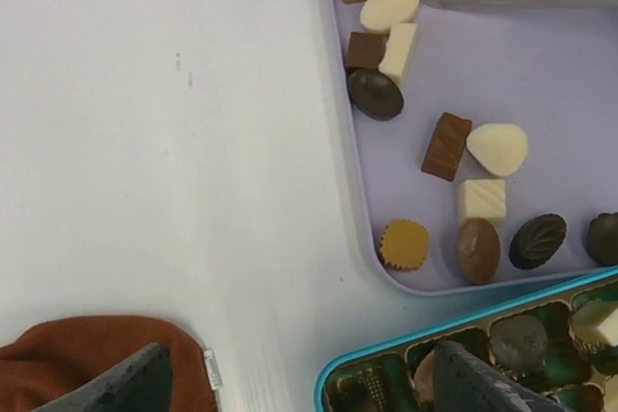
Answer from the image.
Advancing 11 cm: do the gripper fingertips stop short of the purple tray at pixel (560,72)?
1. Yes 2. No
1
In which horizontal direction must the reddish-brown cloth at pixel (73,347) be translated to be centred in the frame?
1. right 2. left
1
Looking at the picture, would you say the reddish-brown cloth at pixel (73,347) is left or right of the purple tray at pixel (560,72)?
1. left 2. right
1
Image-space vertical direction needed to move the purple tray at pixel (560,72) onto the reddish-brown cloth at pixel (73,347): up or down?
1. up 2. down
2
